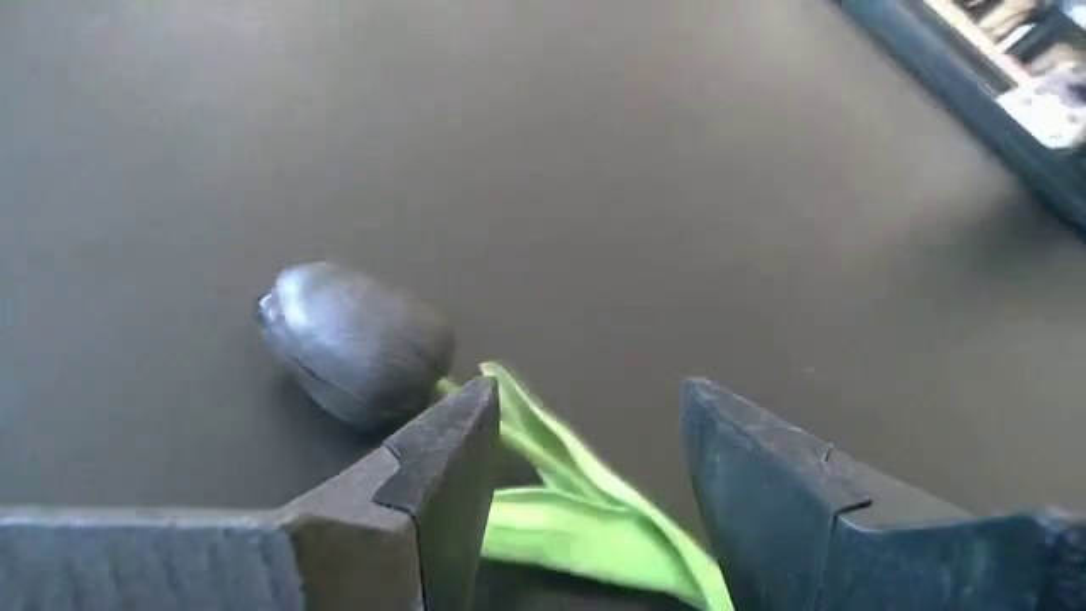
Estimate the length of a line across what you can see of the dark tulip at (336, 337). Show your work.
Actual size ≈ 4.3 cm
Endpoints: (260, 299), (433, 386)
Size in the image = √((433 - 260)² + (386 - 299)²) = 194 px
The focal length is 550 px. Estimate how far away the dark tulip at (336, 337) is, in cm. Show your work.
Distance = focal length · actual size / size in the image = 550 · 4.3 / 194 = 12.2 cm
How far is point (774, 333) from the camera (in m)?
0.209
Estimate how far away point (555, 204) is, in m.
0.203
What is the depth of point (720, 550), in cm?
8.8
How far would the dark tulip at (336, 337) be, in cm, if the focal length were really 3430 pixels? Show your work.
Distance = focal length · actual size / size in the image = 3430 · 4.3 / 194 = 76.0 cm
